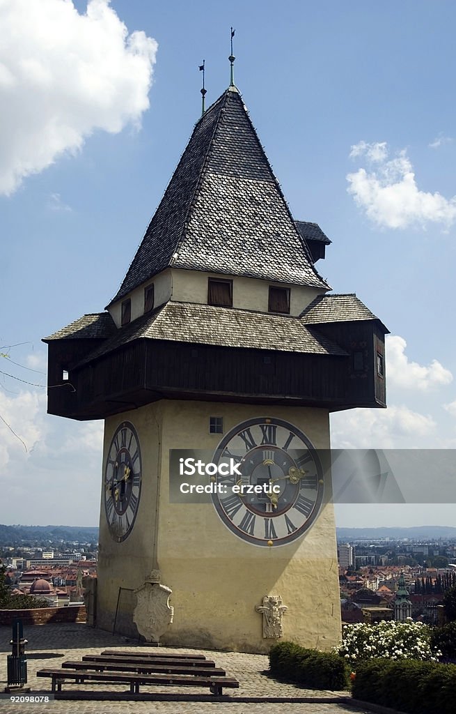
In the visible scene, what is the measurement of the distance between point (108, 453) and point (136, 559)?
14.0ft

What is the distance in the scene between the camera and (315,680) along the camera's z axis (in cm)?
1680

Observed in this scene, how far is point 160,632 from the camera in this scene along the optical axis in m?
21.6

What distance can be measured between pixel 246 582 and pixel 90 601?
5.66 m

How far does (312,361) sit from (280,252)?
396cm

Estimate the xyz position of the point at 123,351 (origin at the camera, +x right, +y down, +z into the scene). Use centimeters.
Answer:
(-263, -15, 2327)

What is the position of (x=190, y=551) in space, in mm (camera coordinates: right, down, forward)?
(-908, 4699, 22344)

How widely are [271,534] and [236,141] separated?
11.9 m

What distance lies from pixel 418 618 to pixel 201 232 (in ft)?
149

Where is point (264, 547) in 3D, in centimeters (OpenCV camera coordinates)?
(90, 472, 2294)

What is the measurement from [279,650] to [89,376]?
32.2ft

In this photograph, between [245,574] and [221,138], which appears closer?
[245,574]

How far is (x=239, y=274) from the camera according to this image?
24.8 metres

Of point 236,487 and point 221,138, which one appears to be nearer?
point 236,487

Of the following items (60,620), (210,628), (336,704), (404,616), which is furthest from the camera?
(404,616)

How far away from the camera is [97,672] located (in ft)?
51.1

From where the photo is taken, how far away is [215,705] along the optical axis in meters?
14.4

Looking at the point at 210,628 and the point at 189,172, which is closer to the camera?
the point at 210,628

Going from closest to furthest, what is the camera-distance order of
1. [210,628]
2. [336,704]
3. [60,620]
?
[336,704], [210,628], [60,620]

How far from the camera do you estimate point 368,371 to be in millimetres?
23844

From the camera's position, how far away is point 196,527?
2252 centimetres

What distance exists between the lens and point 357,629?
20578 millimetres

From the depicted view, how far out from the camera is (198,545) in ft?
73.6
